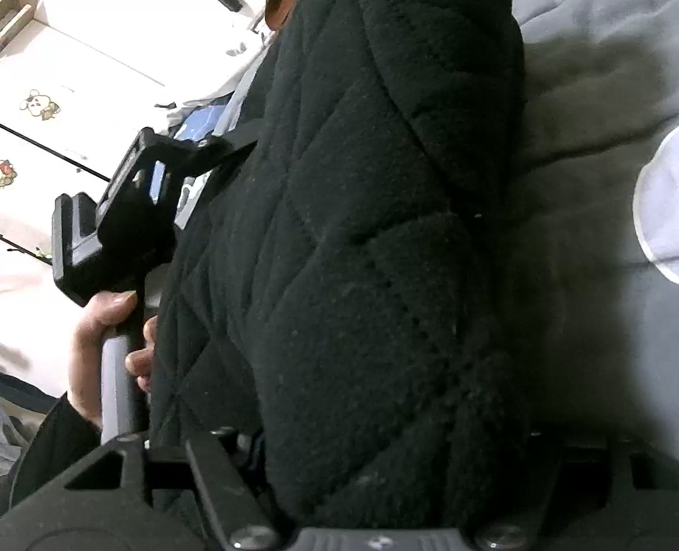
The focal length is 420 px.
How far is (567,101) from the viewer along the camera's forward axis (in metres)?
0.167

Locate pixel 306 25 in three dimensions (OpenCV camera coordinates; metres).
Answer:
(-0.014, -0.096, 0.144)

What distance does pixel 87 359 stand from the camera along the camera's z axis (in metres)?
0.238

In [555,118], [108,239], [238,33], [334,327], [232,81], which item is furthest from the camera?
[238,33]

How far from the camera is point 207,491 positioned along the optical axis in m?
0.069

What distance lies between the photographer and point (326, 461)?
0.073 m

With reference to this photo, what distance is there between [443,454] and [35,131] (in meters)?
2.497

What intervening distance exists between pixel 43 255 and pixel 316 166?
8.080 feet

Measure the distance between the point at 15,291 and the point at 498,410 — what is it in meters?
2.666

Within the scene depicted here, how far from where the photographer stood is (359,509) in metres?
0.067

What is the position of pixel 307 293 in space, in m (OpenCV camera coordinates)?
(-0.007, 0.004, 0.091)

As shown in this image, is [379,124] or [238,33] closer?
[379,124]

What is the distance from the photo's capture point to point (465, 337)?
0.077 m

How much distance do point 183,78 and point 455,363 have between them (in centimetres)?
141.4

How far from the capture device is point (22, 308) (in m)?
1.957

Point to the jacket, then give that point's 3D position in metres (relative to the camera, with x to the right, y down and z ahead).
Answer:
(373, 211), at (0.007, -0.014, 0.092)

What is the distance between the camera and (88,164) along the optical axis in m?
1.947

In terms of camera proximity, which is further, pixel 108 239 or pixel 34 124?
pixel 34 124
